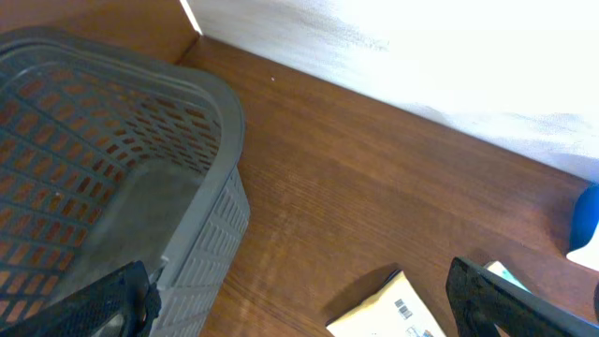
Measured in 3D, the distance from the point at (411, 213) to the point at (175, 307) is 37.3 cm.
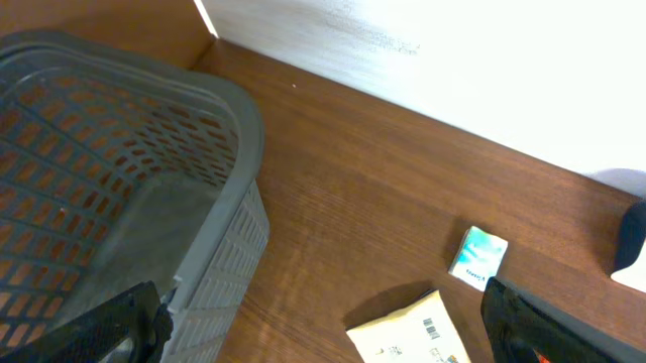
Measured in 3D, the distance from the point at (406, 260) to the point at (380, 342) is 12.1 cm.
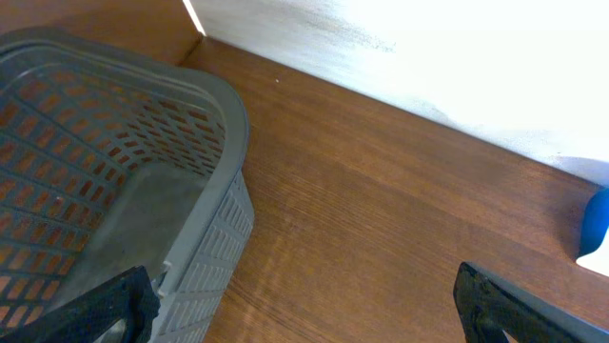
Measured in 3D, the distance from the point at (436, 263) to the point at (82, 305) is 48.4 cm.
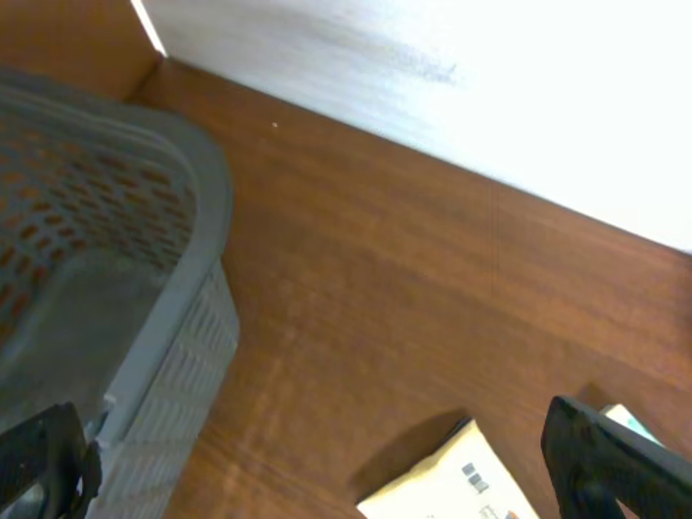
Measured in 3D, the distance from the point at (118, 258) to the point at (146, 87) is 28.3 cm.
